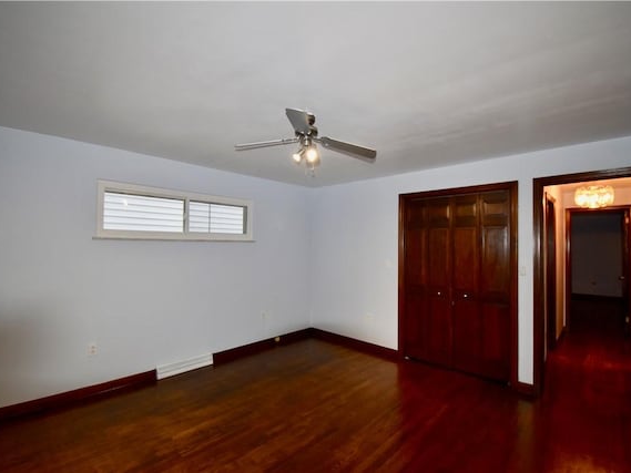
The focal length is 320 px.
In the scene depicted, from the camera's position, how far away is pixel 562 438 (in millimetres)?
2319

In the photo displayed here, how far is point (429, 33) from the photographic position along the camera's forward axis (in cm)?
135

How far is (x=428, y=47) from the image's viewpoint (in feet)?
4.71

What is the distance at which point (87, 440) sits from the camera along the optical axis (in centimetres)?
234

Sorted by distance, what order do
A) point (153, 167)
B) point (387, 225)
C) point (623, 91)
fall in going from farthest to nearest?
point (387, 225), point (153, 167), point (623, 91)

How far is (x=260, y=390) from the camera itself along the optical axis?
3119 mm

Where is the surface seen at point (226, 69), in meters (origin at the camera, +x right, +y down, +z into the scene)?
(-0.46, -0.87, 1.65)

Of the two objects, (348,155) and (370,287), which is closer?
(348,155)

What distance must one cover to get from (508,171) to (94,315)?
4.25 m

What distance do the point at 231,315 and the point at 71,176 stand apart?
7.28ft

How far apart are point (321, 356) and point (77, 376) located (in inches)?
99.7

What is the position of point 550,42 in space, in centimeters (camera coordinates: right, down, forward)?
(105, -86, 138)

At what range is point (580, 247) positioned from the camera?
8038 mm

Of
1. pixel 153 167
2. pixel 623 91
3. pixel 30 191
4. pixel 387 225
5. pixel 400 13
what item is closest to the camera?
pixel 400 13

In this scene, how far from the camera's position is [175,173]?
356cm

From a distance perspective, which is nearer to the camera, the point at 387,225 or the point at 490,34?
the point at 490,34

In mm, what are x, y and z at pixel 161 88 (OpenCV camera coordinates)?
(-902, -871, 1874)

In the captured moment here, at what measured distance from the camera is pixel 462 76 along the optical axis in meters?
1.68

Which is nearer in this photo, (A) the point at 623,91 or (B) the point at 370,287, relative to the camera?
(A) the point at 623,91

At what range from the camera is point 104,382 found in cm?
304

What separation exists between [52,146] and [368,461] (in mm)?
3543

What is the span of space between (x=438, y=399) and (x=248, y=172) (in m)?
3.25

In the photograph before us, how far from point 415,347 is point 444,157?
2283mm
